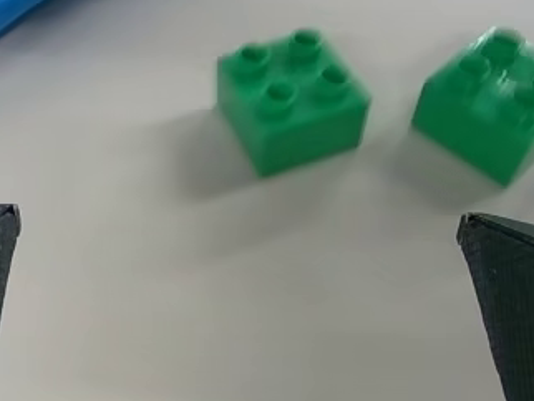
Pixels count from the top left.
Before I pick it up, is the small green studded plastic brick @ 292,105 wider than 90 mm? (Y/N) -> N
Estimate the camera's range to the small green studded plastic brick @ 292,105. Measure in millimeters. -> 165
